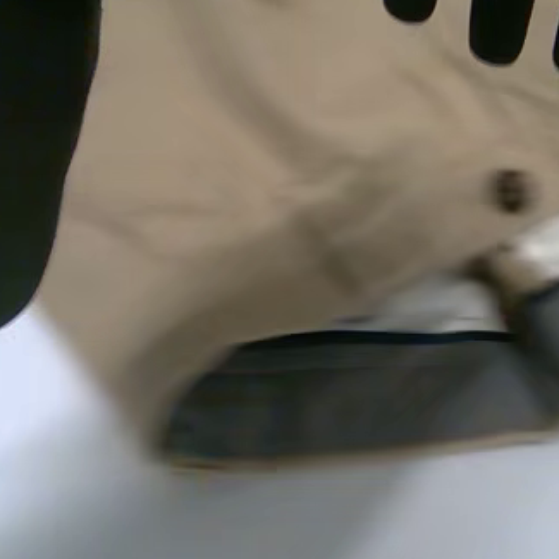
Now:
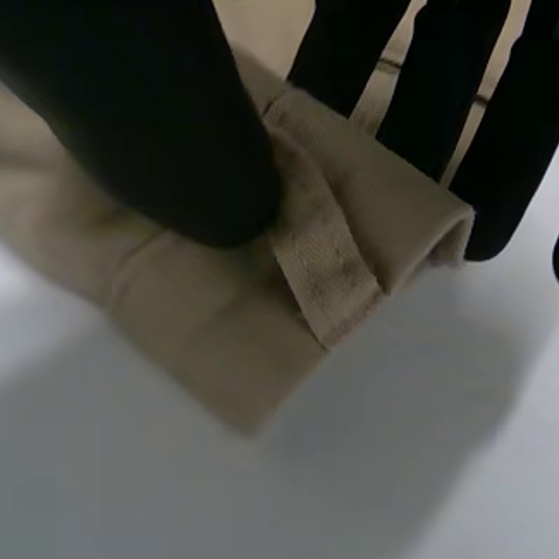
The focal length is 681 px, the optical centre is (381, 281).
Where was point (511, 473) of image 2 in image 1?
out of view
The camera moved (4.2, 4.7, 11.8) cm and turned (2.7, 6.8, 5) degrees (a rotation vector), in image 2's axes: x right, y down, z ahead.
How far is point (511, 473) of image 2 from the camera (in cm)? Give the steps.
In image 1: out of view, so can't triangulate
Estimated depth ≈ 15.2 cm
